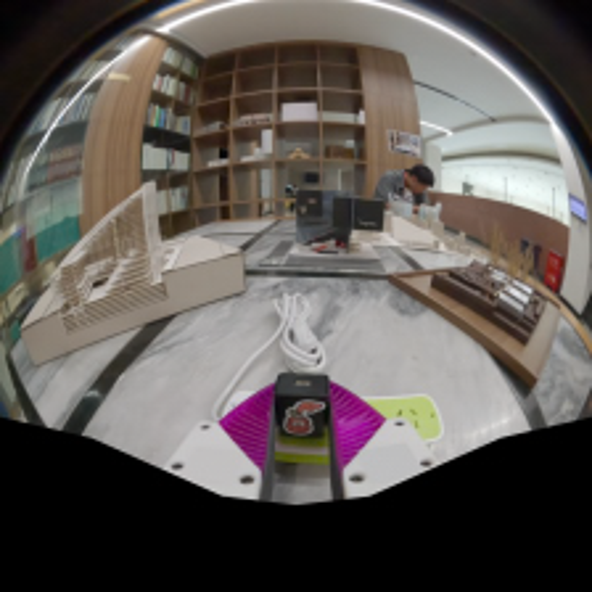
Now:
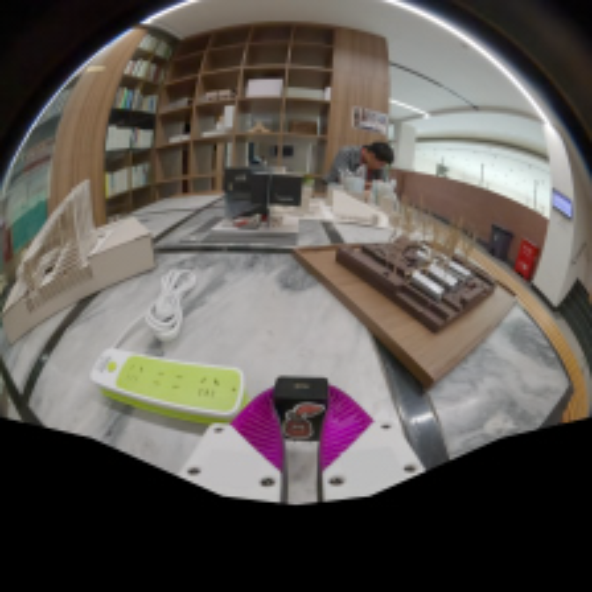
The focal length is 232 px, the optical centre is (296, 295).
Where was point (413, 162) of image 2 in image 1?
[441, 182]
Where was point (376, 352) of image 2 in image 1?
[496, 365]
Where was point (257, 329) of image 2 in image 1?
[401, 355]
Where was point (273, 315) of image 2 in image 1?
[408, 341]
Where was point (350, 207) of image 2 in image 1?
[411, 233]
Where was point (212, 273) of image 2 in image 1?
[320, 299]
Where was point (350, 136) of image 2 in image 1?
[388, 160]
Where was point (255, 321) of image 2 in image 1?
[394, 347]
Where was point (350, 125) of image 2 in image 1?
[387, 149]
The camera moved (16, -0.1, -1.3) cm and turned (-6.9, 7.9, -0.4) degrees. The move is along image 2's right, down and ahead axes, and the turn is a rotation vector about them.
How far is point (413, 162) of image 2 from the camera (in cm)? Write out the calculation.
In image 1: (441, 182)
Lens distortion: too large to triangulate
Depth by eye ≈ 552.9 cm
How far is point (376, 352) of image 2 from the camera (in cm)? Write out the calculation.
In image 1: (496, 365)
Lens distortion: too large to triangulate
Depth by eye ≈ 30.0 cm
